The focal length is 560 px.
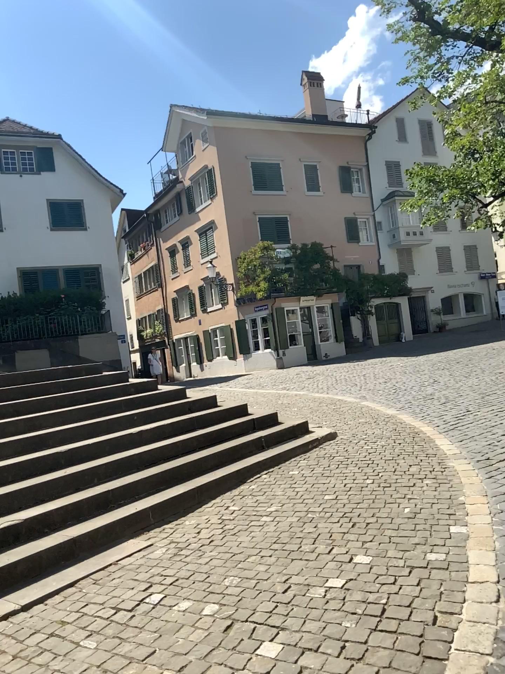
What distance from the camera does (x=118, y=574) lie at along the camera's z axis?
3453 mm

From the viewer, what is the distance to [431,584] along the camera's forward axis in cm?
285

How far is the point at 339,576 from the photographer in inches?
120

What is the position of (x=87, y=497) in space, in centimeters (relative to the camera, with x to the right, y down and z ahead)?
(-134, 130, 450)

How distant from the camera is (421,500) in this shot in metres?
4.14

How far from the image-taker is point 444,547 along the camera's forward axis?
3.26 metres

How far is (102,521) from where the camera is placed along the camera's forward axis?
4.26 metres

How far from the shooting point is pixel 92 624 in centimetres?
287

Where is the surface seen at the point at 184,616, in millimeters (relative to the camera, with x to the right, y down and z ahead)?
(-349, 1413, 2822)

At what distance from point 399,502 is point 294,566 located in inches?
48.7

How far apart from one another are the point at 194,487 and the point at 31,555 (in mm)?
1582

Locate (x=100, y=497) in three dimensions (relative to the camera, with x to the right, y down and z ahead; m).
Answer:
(-1.25, 1.32, 4.56)

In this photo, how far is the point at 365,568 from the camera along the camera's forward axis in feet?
10.2

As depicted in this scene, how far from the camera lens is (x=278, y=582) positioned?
10.1ft
